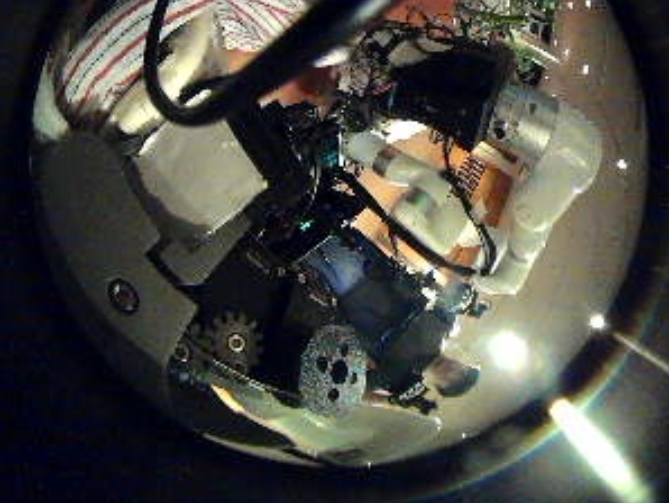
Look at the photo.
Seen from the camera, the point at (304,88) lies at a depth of 19 cm.
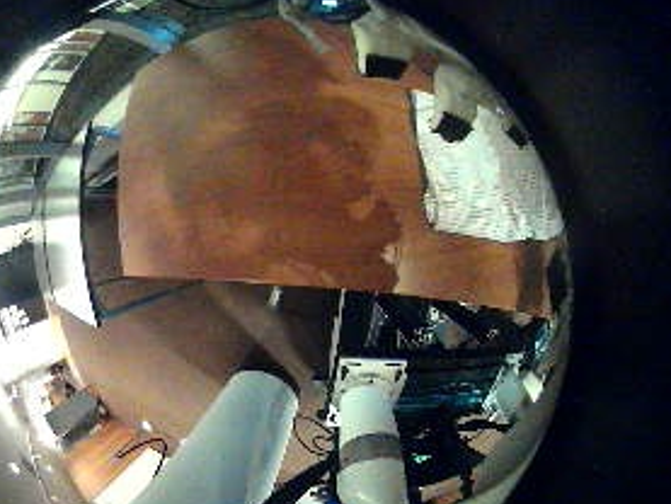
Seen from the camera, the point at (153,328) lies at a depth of 87 cm.
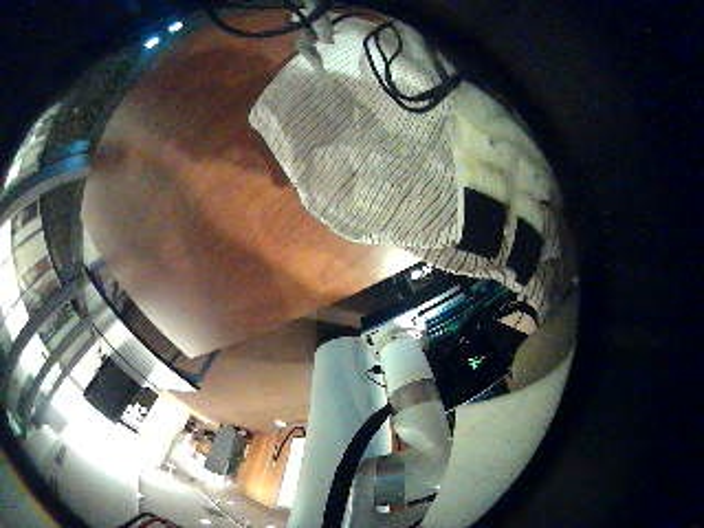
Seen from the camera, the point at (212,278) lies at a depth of 26 cm.
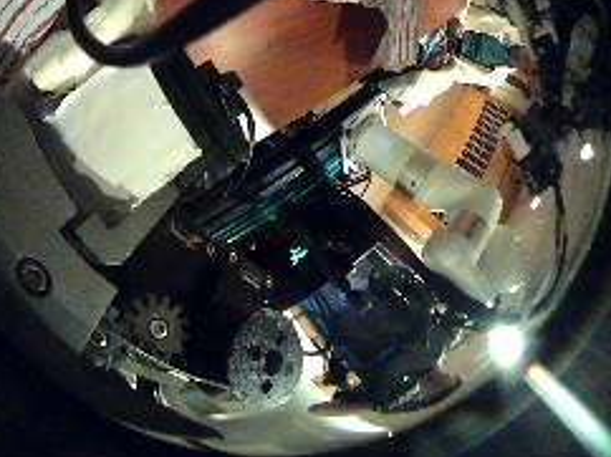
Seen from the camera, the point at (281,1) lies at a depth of 6 cm.
